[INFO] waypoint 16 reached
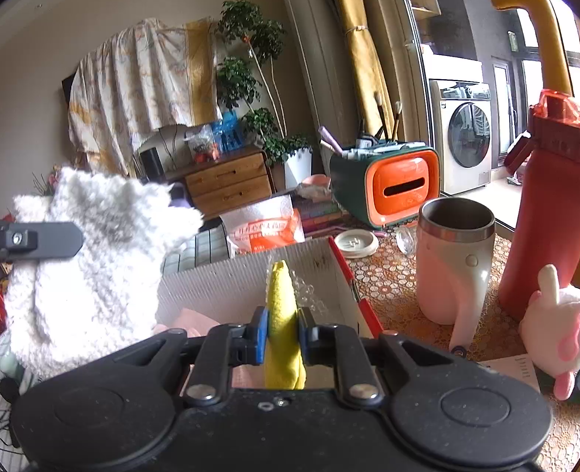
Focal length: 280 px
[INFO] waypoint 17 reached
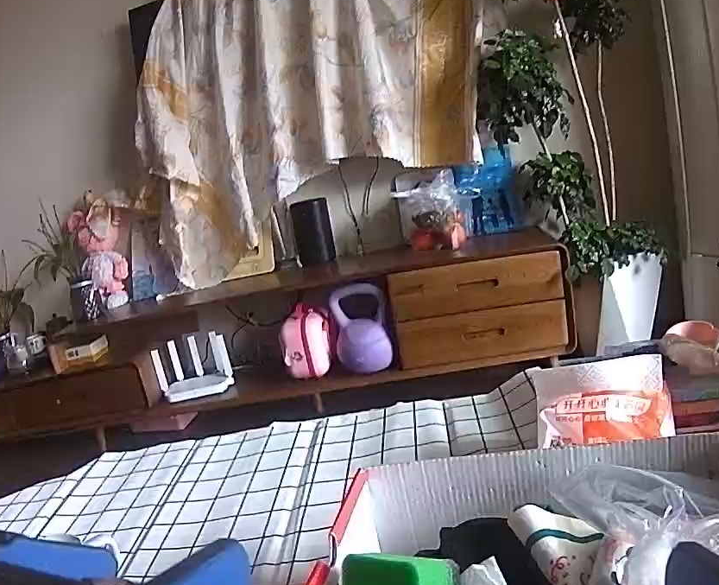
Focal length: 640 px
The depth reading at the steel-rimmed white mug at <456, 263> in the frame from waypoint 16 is 21.9 cm.
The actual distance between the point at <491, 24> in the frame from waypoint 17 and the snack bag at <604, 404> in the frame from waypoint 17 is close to 165.7 cm.
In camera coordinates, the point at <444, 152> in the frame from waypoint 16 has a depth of 153.9 cm.
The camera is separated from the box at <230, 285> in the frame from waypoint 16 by 32.4 cm.
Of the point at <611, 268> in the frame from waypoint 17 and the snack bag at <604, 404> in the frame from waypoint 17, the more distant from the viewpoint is the point at <611, 268> in the frame from waypoint 17.
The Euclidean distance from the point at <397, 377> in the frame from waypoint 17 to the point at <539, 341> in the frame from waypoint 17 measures 43.7 cm.
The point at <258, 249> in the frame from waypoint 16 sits 43.7 cm from the camera.
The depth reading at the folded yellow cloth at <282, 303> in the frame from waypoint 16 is 12.4 cm.
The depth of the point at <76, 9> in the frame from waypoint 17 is 209.5 cm.
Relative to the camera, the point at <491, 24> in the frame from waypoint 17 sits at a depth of 188.1 cm.
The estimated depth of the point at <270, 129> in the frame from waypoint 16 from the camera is 172.2 cm.
